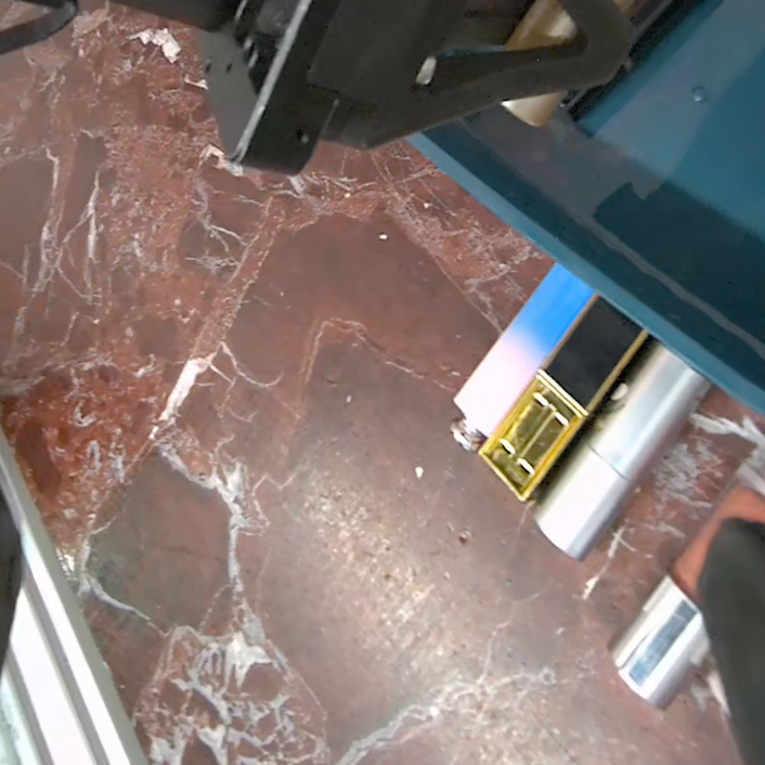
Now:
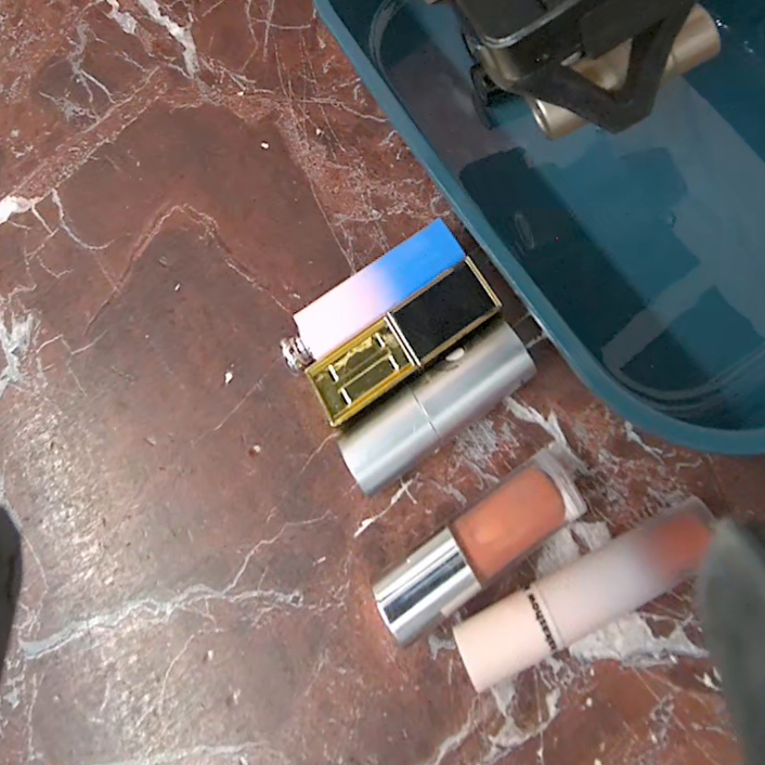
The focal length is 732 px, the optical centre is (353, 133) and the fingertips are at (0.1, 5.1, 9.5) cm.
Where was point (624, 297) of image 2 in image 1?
out of view
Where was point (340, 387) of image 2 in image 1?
[518, 458]
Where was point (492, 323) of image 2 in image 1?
[646, 347]
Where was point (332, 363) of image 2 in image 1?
[503, 436]
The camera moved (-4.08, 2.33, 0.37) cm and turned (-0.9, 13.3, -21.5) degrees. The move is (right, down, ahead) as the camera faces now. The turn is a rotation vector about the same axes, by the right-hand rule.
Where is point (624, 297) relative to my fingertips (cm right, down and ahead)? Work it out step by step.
Match in image 1: out of view, so can't triangulate
Depth ≈ 28.3 cm
Right of the camera ≈ 10.5 cm
Down from the camera ≈ 5.9 cm
Offset = (right, down, depth) − fingertips = (10.5, 5.9, 28.3) − (0.1, 5.1, 9.5) = (10.4, 0.8, 18.8) cm
Between the fingers? no
